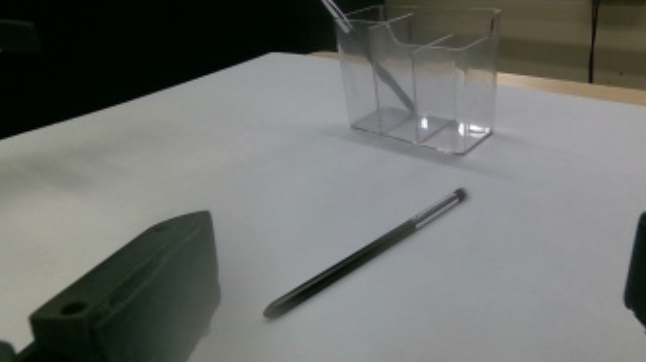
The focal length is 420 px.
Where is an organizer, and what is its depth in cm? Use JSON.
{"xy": [418, 51], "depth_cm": 31.0}
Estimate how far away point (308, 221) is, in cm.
28.2
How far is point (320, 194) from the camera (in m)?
0.309
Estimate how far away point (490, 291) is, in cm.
21.3
